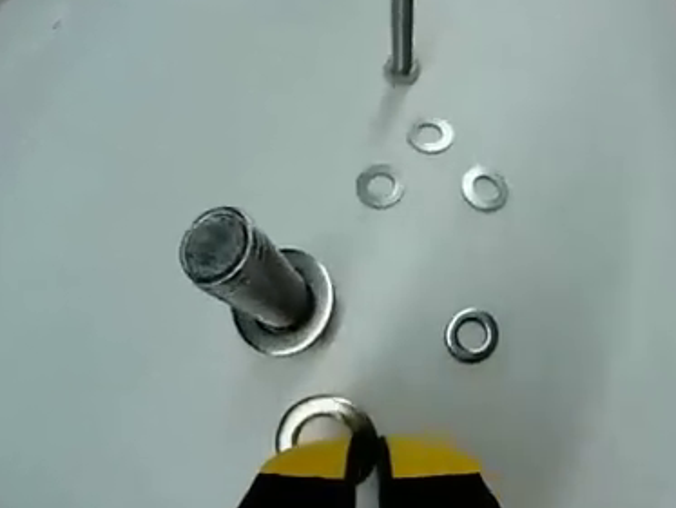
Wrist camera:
how far between the slim bolt at [399, 17] and the washer at [321, 421]
Answer in a sentence.
Answer:
I get 16.0 centimetres.
What's the distance to the thick stud at [243, 271] from the camera position? Tell me briefly.
Answer:
7.8 centimetres, roughly.
Report the point-to-point distance between point [211, 39] and the white table at [84, 151]. Answer in a sentence.
Answer:
The distance is about 10.4 centimetres.
How far from the camera would you say the washer at [321, 421] is? Answer in a sentence.
Answer:
The washer at [321, 421] sits about 12.6 centimetres away.
Is the slim bolt at [399, 17] less than 30 centimetres out from the lens?
Answer:
yes
Is the white table at [84, 151] or point [646, 104] the nearer one? Tell me briefly.
Answer:
Point [646, 104], I think.
Find the depth of point [211, 39]. Answer in a sentence.
Answer:
I'd estimate 20.4 centimetres.
Which lies at a shorter distance from the camera: point [347, 4] or point [488, 327]? Tell me briefly.
Answer:
Should be point [488, 327].
